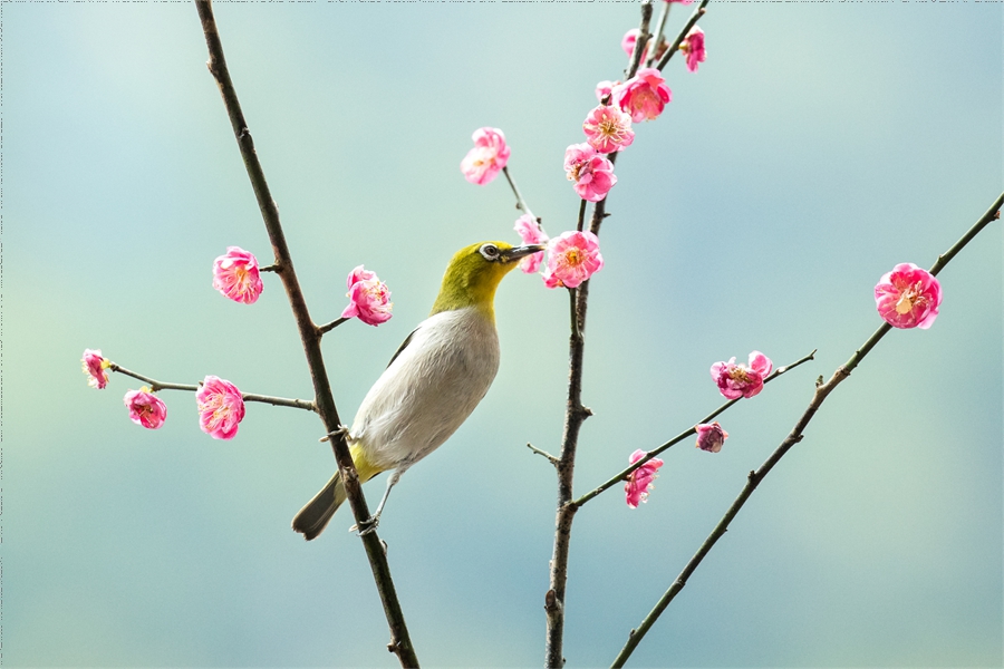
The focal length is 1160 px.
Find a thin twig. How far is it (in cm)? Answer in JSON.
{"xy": [679, 438], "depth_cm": 37.0}
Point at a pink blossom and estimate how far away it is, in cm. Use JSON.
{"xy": [908, 297], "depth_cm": 35.4}
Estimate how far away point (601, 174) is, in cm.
36.7
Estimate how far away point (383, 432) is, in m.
0.436
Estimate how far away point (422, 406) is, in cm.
43.1
